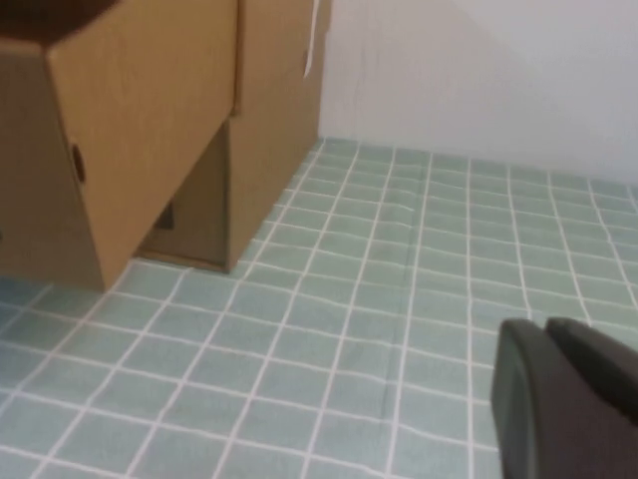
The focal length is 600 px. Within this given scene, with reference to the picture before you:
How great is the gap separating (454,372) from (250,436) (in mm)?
155

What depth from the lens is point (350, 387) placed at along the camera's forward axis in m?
0.411

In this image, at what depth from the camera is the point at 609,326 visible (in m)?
0.496

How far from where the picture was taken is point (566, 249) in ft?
1.975

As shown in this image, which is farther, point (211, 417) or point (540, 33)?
point (540, 33)

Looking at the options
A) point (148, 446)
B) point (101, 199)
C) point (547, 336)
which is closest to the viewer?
point (547, 336)

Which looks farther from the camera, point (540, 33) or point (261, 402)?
point (540, 33)

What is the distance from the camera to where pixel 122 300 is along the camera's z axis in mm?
476

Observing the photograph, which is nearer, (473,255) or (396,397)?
(396,397)

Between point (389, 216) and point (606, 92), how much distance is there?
0.303 m

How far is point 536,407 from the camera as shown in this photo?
7.7 centimetres

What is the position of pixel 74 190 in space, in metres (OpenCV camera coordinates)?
(-0.098, -0.023, 0.252)

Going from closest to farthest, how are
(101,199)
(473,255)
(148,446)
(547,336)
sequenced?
(547,336) → (101,199) → (148,446) → (473,255)

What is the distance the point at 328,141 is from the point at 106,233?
555 mm

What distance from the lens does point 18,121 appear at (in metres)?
0.234

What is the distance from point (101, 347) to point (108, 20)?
0.253 meters

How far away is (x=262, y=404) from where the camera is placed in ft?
1.286

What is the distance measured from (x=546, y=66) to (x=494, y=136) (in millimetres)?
100

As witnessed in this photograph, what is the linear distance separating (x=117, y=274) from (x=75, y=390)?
13.2 cm

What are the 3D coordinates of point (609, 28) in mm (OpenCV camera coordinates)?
(325, -238, 662)

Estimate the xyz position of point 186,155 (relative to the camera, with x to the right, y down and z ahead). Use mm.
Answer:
(-75, -55, 366)

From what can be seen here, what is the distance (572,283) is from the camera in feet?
1.801

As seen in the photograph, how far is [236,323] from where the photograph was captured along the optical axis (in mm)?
462
